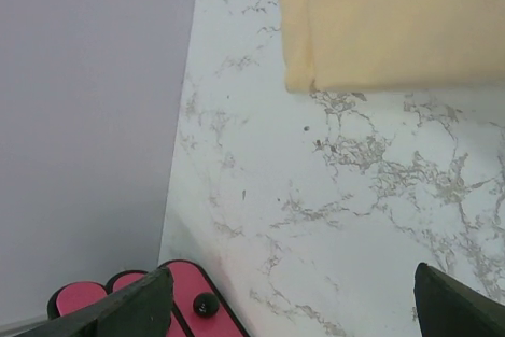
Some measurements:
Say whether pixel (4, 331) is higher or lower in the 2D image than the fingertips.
Lower
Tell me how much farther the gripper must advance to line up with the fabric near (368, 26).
17.2 centimetres
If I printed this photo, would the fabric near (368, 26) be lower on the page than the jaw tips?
No
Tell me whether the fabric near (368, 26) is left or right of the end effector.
Right
